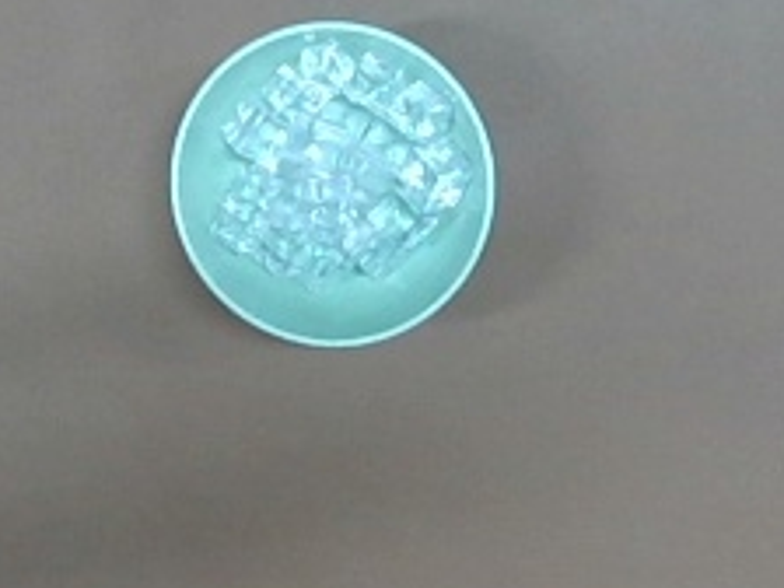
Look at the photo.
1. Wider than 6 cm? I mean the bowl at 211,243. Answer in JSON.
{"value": true}
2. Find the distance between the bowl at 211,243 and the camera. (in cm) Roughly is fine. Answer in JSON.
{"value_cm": 58}
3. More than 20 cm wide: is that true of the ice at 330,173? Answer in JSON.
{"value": false}
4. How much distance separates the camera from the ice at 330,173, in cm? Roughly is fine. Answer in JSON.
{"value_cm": 58}
